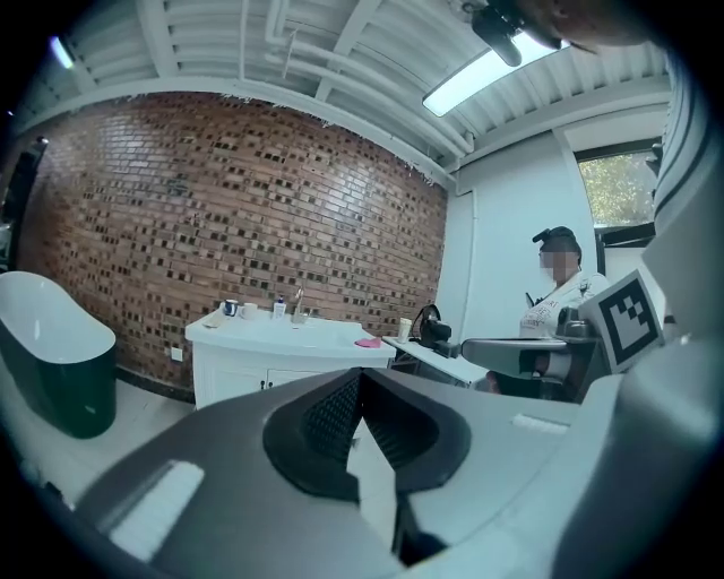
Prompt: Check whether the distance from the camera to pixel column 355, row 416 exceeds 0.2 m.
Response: Nope

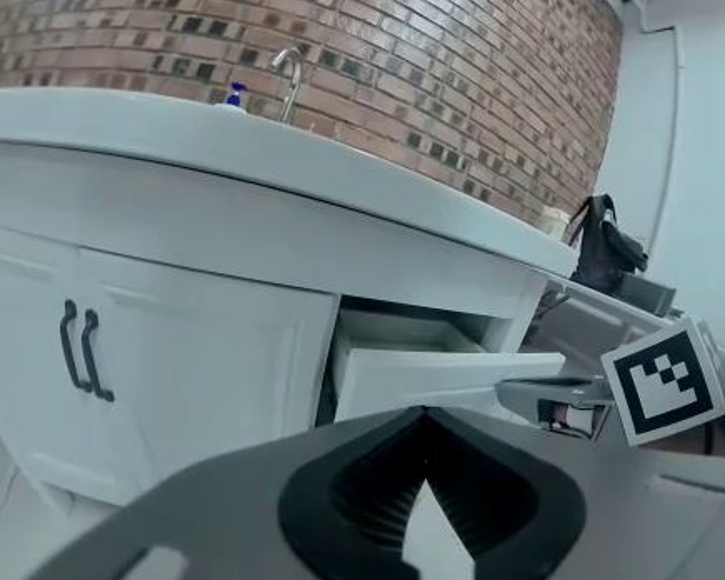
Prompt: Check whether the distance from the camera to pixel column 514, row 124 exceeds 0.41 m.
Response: Yep

